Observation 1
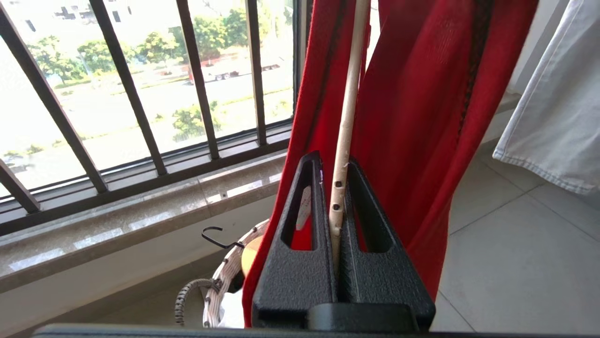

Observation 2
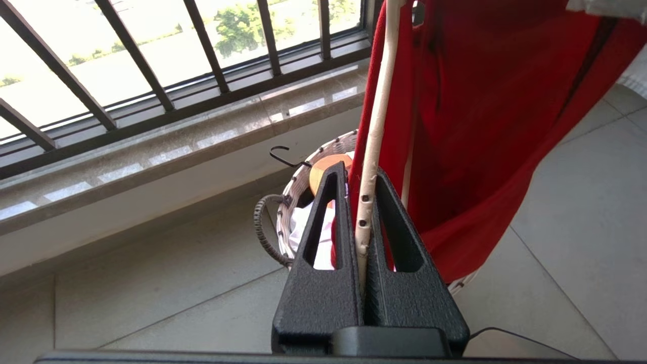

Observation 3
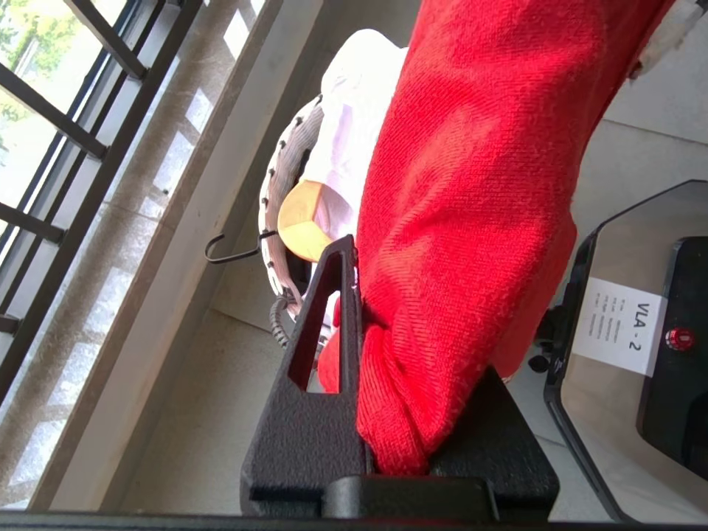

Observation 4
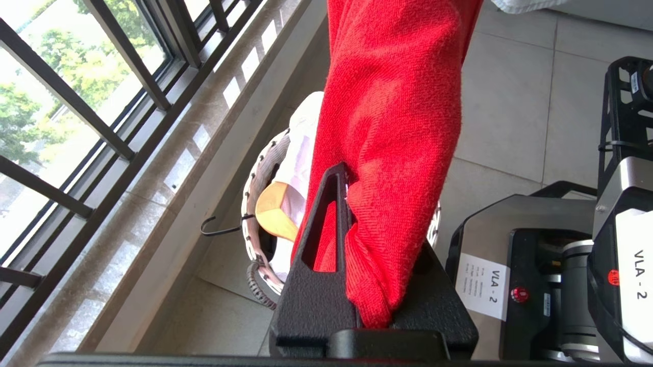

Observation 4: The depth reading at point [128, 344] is 0.708 m.
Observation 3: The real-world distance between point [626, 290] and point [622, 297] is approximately 0.011 m.
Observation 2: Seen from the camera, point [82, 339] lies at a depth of 0.822 m.
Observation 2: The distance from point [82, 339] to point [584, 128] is 1.675 m.
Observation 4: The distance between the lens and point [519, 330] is 0.625 m.
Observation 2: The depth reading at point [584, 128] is 1.143 m.
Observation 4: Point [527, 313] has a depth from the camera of 0.635 m.
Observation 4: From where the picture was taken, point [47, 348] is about 0.575 m away.
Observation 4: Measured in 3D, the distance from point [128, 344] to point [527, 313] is 0.825 m.
